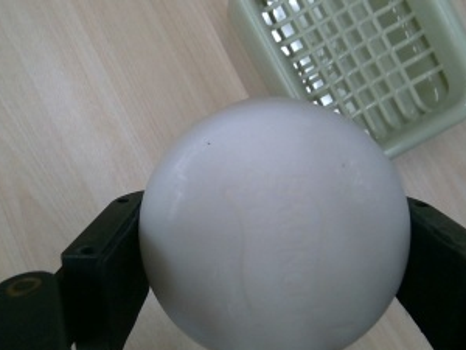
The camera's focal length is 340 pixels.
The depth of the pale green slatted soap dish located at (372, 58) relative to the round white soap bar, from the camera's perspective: farther.
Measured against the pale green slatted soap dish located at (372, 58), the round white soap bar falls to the left in the image.
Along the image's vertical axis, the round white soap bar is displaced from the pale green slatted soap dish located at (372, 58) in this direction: down.
